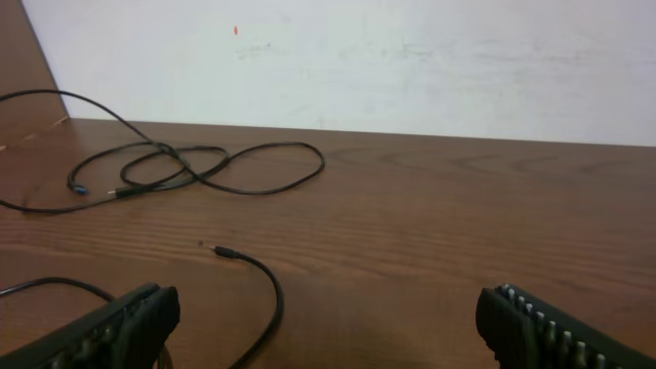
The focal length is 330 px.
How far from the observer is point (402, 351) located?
0.838 ft

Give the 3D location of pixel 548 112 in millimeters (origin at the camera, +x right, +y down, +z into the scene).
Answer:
(377, -126, 570)

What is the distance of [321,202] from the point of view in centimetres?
42.4

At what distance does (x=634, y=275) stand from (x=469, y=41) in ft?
1.252

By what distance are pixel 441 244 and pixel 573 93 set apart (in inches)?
16.03

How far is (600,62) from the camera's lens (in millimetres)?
523

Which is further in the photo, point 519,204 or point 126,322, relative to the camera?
point 519,204

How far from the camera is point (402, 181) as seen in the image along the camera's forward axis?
1.541 feet

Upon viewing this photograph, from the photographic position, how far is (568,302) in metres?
0.297

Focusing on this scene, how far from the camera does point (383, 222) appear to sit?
0.391m

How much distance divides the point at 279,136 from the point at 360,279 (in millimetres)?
346

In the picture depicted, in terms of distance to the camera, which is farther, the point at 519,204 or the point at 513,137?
the point at 513,137

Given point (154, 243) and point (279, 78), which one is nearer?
point (154, 243)

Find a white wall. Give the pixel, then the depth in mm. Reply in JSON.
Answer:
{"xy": [411, 62], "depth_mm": 547}

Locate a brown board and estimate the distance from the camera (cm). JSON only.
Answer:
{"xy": [21, 71], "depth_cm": 56.1}

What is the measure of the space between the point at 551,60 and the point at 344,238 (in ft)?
1.494

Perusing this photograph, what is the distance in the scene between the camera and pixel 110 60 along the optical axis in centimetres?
59.0

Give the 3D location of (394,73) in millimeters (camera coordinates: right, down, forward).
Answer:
(107, -188, 558)

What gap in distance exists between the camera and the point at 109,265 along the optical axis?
0.322 m
